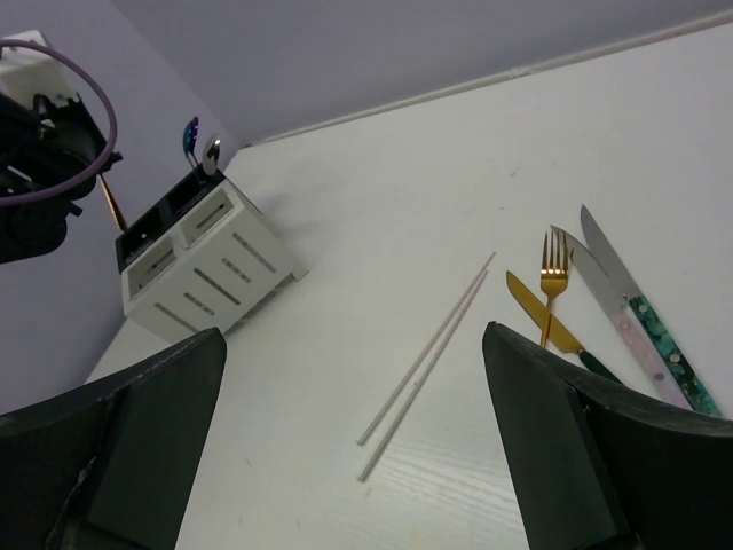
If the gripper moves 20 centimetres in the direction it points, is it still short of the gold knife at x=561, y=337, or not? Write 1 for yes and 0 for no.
0
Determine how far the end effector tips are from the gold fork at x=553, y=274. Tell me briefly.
About 31.4 centimetres from the gold fork at x=553, y=274.
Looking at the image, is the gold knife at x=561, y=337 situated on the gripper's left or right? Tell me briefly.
The gold knife at x=561, y=337? right.
